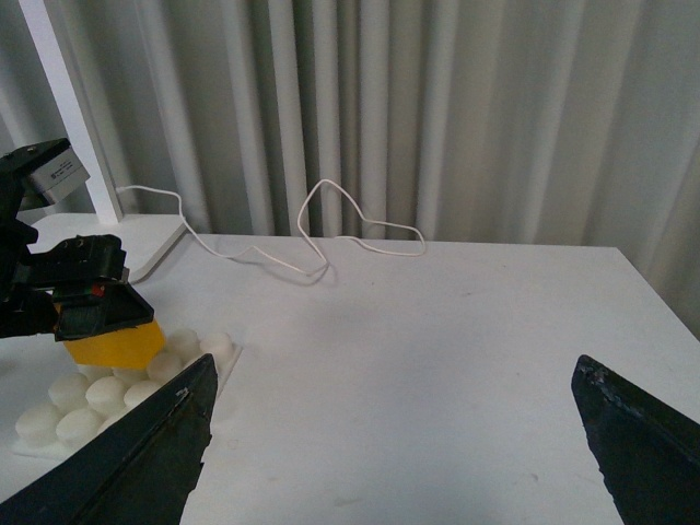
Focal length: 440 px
Give me the range from the camera to the surface at (36, 400). A rough figure will do. 35 cm
Estimate the camera's range to the surface at (432, 471). A rough figure will do. 29 cm
the surface at (198, 195) further from lens than the surface at (562, 268)
Answer yes or no. yes
Along the optical axis, what's the offset from the surface at (319, 67) to the surface at (3, 120)? A rough figure will do. 8 cm
distance from camera to the surface at (658, 155)? A rough figure will do. 53 cm
Now find how far the surface at (432, 471) is from the surface at (36, 400). A rough figure will do. 31 cm
How far is it from the surface at (562, 268) over to the surface at (319, 67)? A rough figure will do. 38 cm
Estimate how far the surface at (3, 120) lies from the surface at (658, 155) in the physical scene. A rough figure will do. 86 cm
